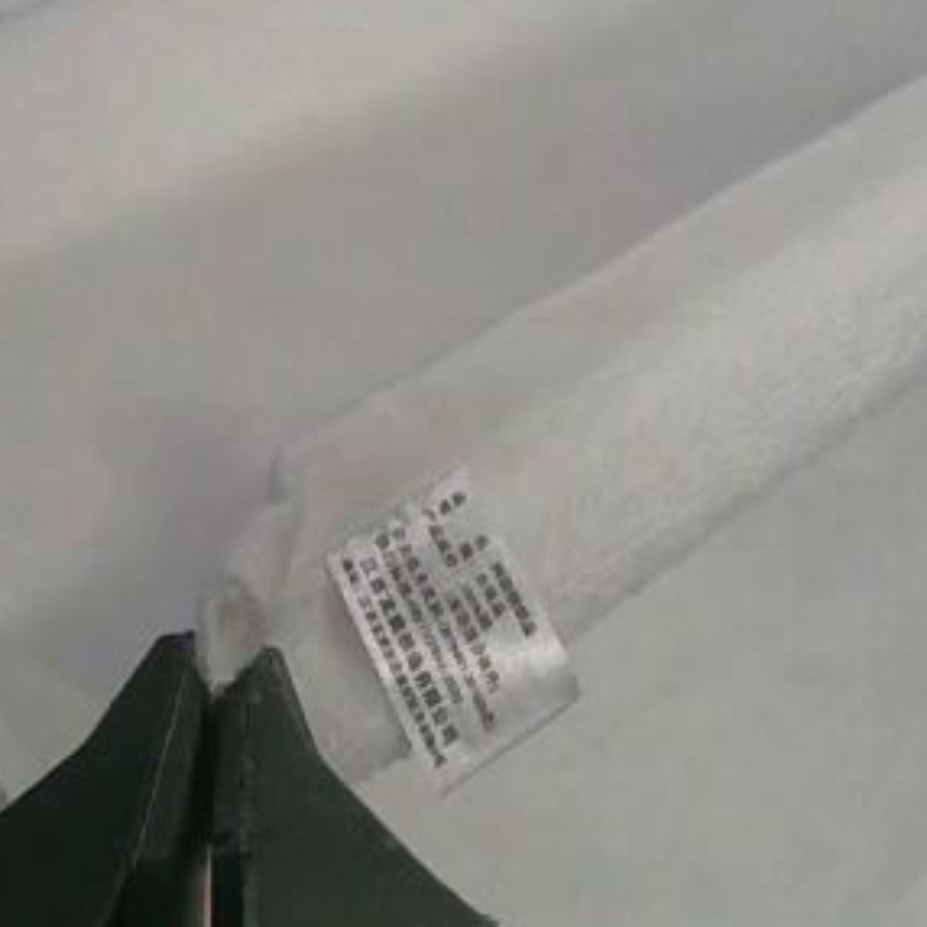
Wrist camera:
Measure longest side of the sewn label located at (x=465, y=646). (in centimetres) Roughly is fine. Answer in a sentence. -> The true length of the sewn label located at (x=465, y=646), not its pixel size, is 3 cm.
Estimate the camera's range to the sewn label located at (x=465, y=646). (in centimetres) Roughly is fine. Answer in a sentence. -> Relative to the camera, the sewn label located at (x=465, y=646) sits at a depth of 15 cm.
